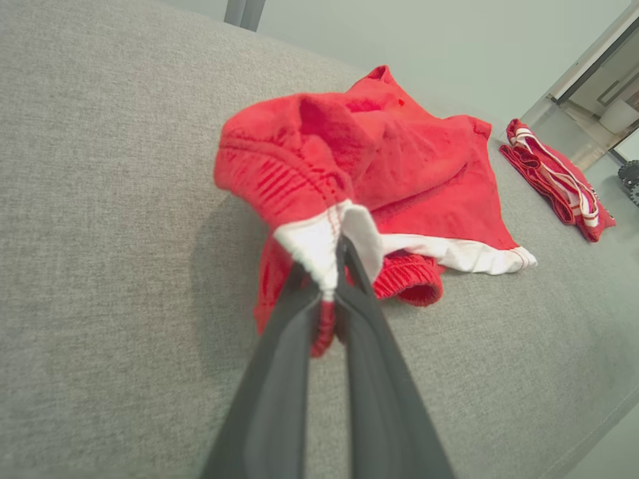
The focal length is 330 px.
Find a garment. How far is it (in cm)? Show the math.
Location: (552, 173)
Opposite edges: (508, 125), (601, 230)
Size in the image = sqrt((601 - 508)^2 + (230 - 125)^2) = 140 px
Physical size: about 17.5 cm
Distance from the camera = focal length * physical size / size in the image = 330 * 17.5 / 140 = 41.2 cm
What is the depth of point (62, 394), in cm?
10.3
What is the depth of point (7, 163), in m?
0.134
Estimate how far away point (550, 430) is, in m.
0.201
